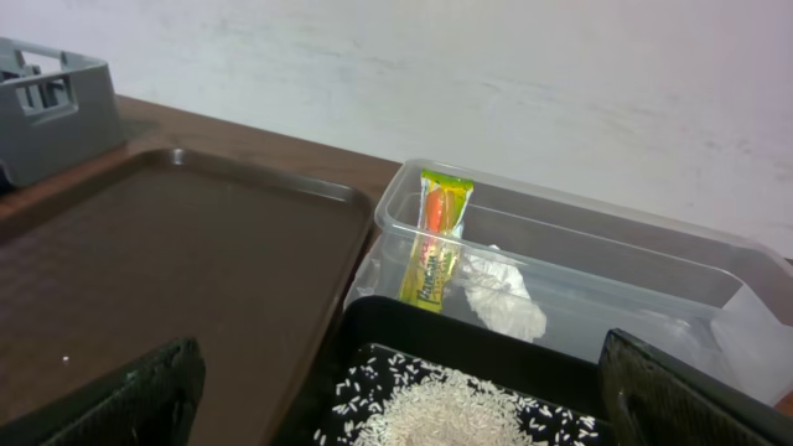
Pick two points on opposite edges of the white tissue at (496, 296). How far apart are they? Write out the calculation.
Physical size ≈ 4.6 cm
Opposite edges: (474, 310), (523, 281)
Size in the image = sqrt((523 - 474)^2 + (310 - 281)^2) = 57 px
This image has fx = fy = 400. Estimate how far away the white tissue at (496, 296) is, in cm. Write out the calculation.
Depth = focal length * physical size / size in the image = 400 * 4.6 / 57 = 32.3 cm
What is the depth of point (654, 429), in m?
0.079
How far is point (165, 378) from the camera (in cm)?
8.1
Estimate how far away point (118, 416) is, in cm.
6.8
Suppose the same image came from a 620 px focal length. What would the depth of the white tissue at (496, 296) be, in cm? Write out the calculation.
Depth = focal length * physical size / size in the image = 620 * 4.6 / 57 = 50.0 cm
